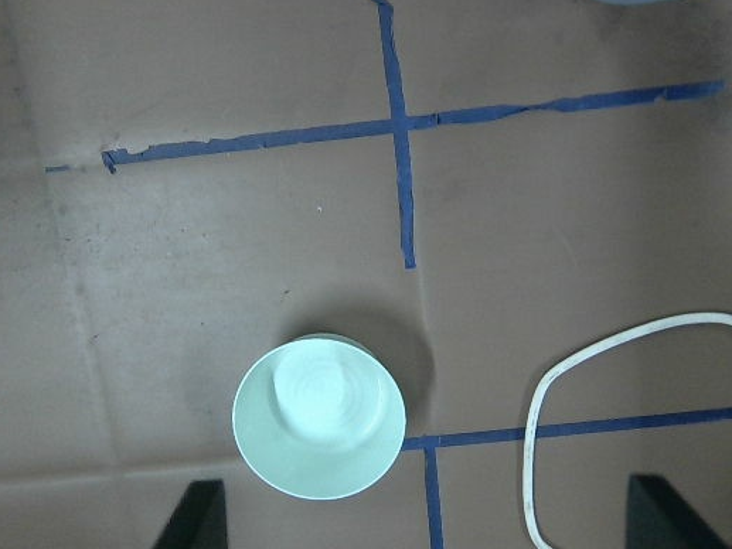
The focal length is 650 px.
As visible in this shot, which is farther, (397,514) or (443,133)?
(397,514)

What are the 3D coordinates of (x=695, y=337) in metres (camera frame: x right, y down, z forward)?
(0.241, 0.046, 0.475)

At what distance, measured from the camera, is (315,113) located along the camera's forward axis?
0.444 m

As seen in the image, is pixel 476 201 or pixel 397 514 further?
pixel 397 514

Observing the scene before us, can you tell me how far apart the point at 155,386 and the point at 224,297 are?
90 millimetres

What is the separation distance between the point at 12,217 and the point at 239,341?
0.184 metres

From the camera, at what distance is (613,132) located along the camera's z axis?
440 mm

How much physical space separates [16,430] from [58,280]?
128 mm

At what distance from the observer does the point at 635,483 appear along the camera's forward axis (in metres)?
0.142

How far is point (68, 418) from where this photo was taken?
0.508 meters

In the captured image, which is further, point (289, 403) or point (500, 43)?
point (289, 403)

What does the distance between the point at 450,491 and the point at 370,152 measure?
0.269 m

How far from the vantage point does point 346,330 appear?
483 millimetres

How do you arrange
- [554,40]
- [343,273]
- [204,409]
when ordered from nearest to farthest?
[554,40], [343,273], [204,409]

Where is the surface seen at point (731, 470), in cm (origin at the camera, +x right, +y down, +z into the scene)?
(28.1, 15.1, 50.1)

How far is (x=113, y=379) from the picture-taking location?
1.636 ft

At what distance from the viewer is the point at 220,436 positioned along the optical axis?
0.508 meters

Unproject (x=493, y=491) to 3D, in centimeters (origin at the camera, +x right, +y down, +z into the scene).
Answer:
(9.9, 16.9, 51.2)

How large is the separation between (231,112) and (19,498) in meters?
0.350

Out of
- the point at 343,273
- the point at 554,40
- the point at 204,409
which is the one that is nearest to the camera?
the point at 554,40

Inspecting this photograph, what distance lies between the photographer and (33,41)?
437 millimetres

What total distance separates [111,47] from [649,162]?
1.226 feet

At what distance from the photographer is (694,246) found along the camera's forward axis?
1.503 feet
